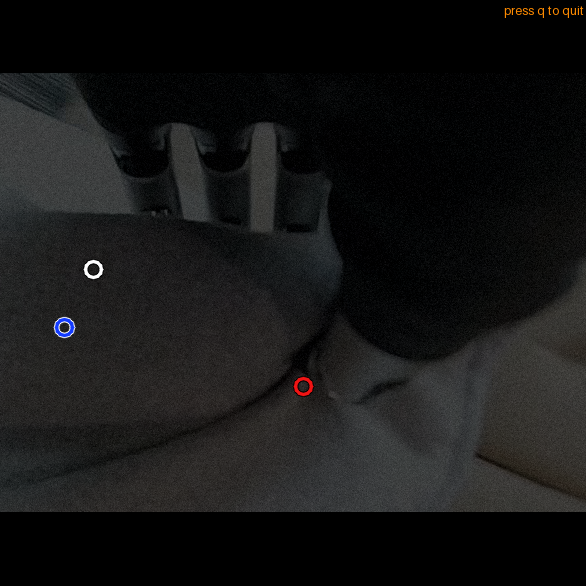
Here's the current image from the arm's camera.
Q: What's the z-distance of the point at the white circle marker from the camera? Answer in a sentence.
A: In camera coordinates, the point at the white circle marker has a depth of 8.8 cm.
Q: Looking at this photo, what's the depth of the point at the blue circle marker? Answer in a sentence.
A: The camera is separated from the point at the blue circle marker by 8.7 cm.
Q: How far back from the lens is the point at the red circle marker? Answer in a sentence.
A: The scene depth at the point at the red circle marker is 11.0 cm.
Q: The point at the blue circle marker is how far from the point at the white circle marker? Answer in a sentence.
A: distance from the point at the white circle marker to the point at the blue circle marker is roughly 1.4 cm
